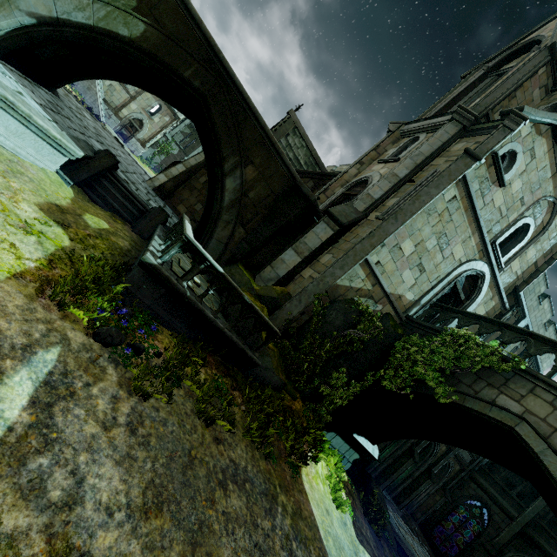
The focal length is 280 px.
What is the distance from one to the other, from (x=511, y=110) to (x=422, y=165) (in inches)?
121

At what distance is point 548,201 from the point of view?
39.6ft

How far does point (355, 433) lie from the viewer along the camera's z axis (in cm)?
1083

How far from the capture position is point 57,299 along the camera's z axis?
4.26 meters

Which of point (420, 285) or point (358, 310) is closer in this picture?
point (358, 310)

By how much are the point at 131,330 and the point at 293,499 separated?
494cm

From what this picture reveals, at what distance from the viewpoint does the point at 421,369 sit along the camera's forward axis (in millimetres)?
8750

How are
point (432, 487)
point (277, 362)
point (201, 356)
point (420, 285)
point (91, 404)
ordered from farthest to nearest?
point (432, 487) → point (420, 285) → point (277, 362) → point (201, 356) → point (91, 404)

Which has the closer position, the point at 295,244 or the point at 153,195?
the point at 295,244

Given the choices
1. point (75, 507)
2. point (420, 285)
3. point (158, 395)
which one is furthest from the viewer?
point (420, 285)

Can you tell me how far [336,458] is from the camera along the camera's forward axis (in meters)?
10.1

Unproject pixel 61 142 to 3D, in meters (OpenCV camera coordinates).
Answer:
(-5.33, -3.34, 6.84)

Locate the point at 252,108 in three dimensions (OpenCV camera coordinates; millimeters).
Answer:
(-841, -5575, 9125)

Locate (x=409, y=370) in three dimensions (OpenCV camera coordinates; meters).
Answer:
(4.33, 3.04, 9.21)

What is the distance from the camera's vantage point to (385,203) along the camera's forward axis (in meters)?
11.8

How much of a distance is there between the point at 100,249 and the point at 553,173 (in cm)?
1661

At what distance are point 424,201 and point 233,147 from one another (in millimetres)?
6711

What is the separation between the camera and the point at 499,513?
17531 millimetres

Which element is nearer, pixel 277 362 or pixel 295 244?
pixel 277 362

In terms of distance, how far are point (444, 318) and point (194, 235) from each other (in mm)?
11106

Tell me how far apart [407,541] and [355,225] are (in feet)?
53.1

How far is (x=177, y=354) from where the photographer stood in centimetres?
577

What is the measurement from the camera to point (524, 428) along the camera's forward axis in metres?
6.70
